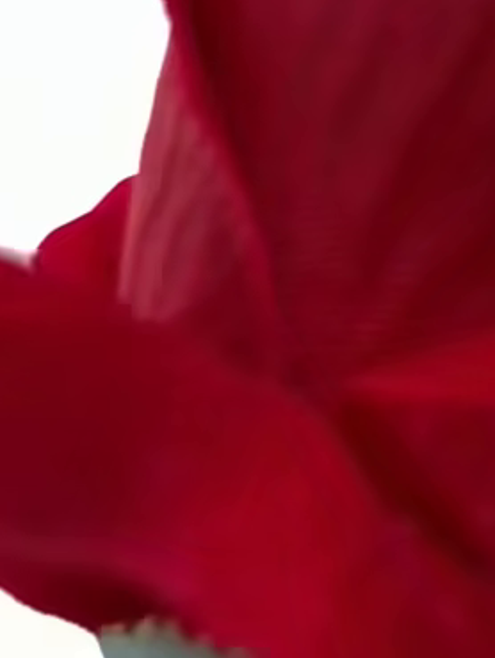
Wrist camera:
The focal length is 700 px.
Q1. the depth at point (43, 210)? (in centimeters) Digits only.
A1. 26.1

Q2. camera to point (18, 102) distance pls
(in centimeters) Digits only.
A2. 25.9

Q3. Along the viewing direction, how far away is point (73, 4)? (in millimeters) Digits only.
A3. 275

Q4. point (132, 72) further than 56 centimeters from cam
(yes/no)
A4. No

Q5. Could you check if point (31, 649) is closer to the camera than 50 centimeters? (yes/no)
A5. Yes

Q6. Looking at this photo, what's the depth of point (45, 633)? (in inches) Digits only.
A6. 9.6

